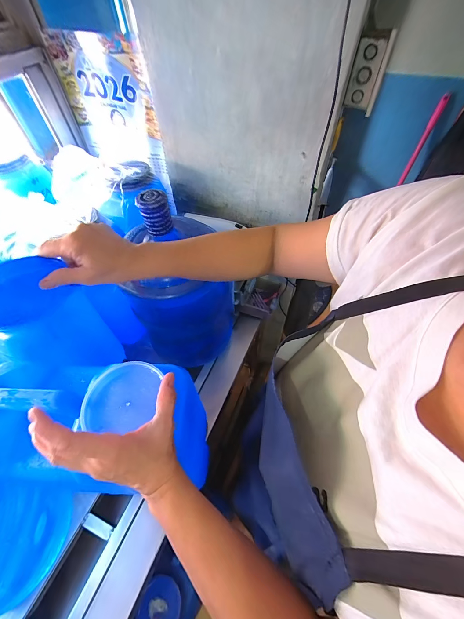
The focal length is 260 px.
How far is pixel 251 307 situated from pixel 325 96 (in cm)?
57.1

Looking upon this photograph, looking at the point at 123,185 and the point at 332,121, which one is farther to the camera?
the point at 123,185

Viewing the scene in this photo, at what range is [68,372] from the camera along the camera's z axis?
434mm

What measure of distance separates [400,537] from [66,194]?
0.921m

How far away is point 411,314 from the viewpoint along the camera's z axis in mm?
200

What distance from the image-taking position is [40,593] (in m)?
0.536

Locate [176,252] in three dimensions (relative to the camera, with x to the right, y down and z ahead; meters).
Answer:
(-0.077, -0.080, 0.364)

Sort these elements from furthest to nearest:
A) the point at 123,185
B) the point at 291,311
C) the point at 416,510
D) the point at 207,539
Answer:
1. the point at 291,311
2. the point at 123,185
3. the point at 207,539
4. the point at 416,510

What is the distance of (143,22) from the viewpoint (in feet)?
1.686

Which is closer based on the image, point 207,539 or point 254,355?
point 207,539

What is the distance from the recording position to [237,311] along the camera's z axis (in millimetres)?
941

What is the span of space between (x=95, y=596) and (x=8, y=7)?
134.3cm

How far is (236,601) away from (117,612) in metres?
0.533

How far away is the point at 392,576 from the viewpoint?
152mm

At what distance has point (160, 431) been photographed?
0.279 metres

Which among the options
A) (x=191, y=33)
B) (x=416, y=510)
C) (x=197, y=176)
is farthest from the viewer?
(x=197, y=176)

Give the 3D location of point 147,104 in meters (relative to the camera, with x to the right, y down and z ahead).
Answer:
(-0.224, -0.546, 0.691)

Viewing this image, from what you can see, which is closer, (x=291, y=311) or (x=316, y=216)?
(x=316, y=216)

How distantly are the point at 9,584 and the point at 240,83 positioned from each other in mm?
1081

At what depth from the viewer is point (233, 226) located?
750mm

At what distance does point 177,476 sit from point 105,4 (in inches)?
82.42

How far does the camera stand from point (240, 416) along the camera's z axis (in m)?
1.404

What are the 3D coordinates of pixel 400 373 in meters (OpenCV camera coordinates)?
(0.125, 0.047, 0.193)
